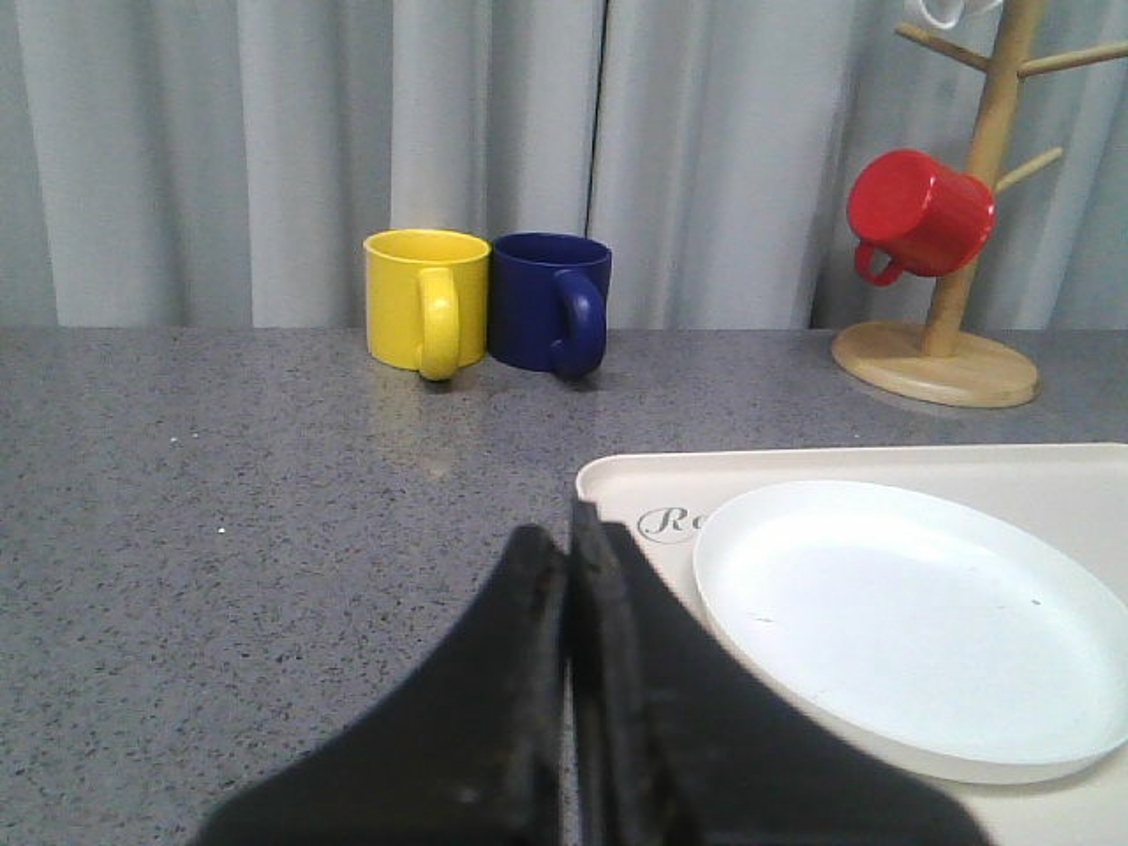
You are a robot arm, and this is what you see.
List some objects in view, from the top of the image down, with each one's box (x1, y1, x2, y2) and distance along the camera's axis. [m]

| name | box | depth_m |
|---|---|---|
| wooden mug tree | [832, 0, 1128, 407] | 0.658 |
| red mug | [848, 150, 996, 286] | 0.556 |
| yellow mug | [363, 229, 490, 381] | 0.566 |
| dark blue mug | [486, 233, 612, 379] | 0.599 |
| white tray | [576, 444, 1128, 846] | 0.500 |
| white plate | [693, 481, 1128, 784] | 0.377 |

